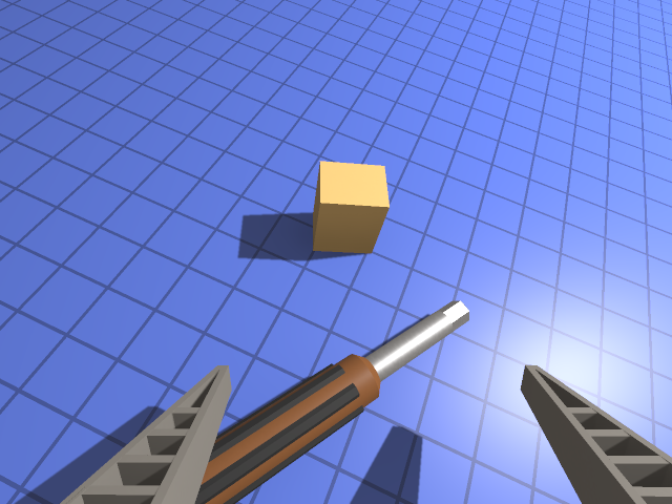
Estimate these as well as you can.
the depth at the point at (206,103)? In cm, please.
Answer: 21.5
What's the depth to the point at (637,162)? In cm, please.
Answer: 23.6
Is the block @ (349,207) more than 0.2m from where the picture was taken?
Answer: no
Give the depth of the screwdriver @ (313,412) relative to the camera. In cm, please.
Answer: 12.2
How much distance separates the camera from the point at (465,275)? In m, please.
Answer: 0.177
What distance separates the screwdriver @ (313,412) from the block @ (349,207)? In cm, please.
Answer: 7.1
